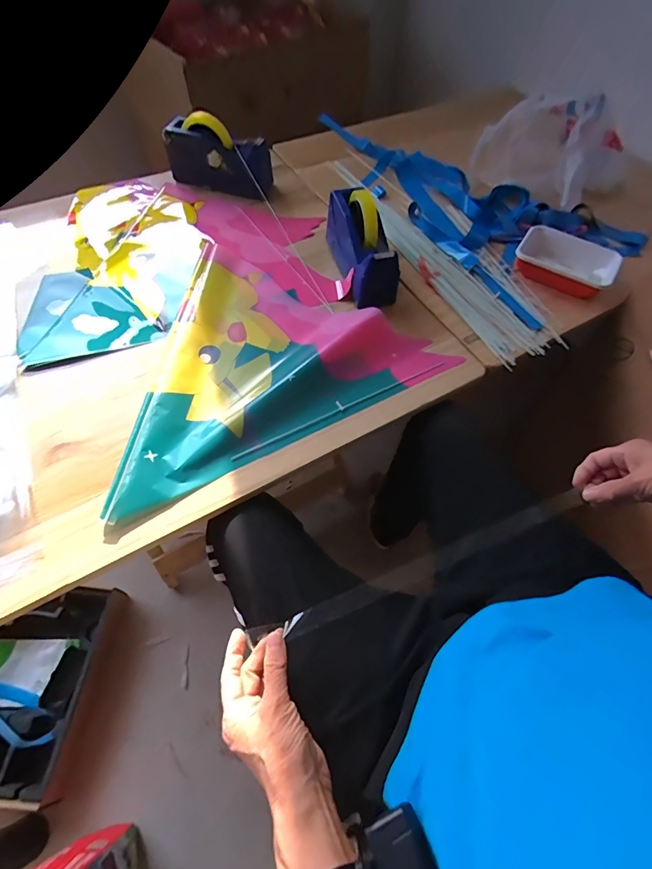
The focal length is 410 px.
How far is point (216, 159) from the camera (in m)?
0.805
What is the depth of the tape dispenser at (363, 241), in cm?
71.6
